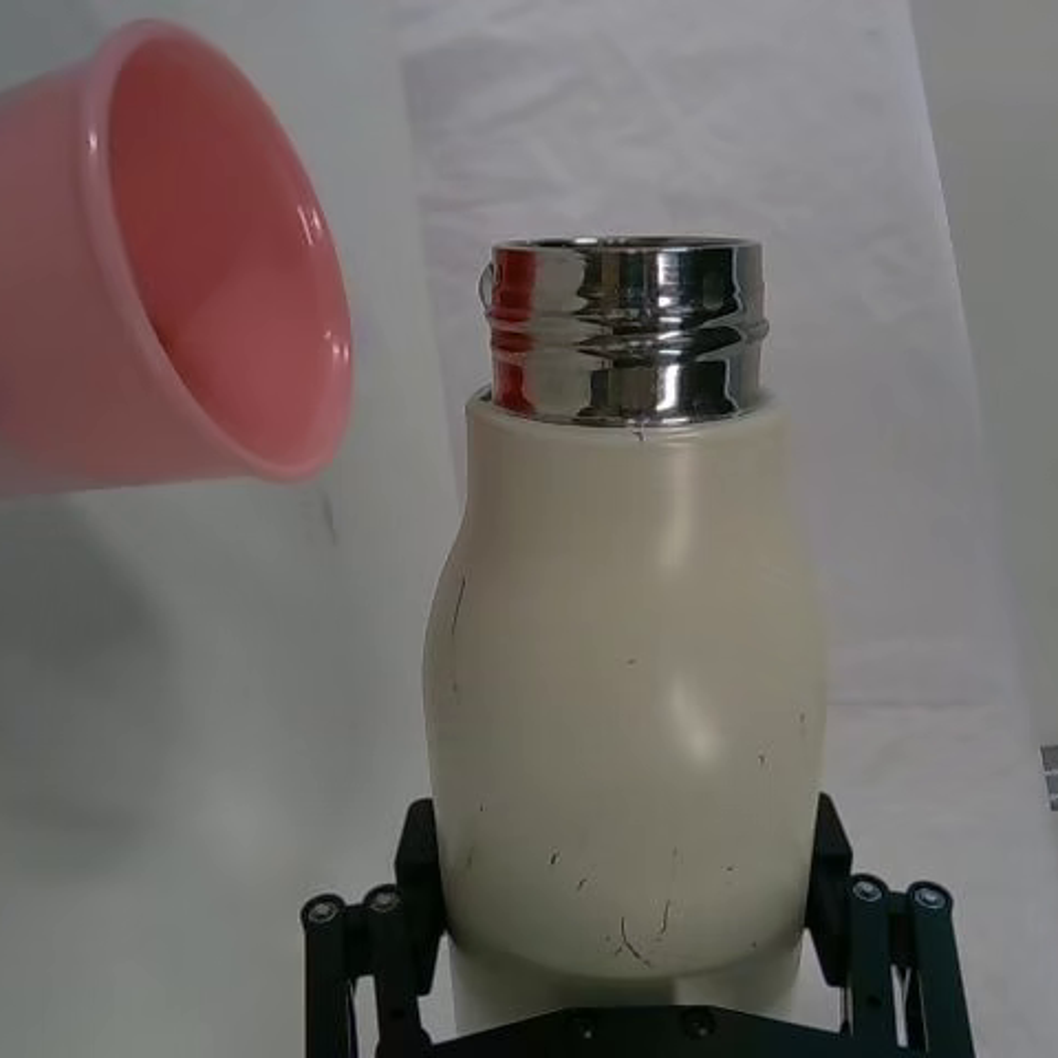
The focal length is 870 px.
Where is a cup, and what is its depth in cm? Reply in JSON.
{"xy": [111, 307], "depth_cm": 10.4}
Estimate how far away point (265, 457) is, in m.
0.136
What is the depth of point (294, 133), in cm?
35.5
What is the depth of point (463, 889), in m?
0.147
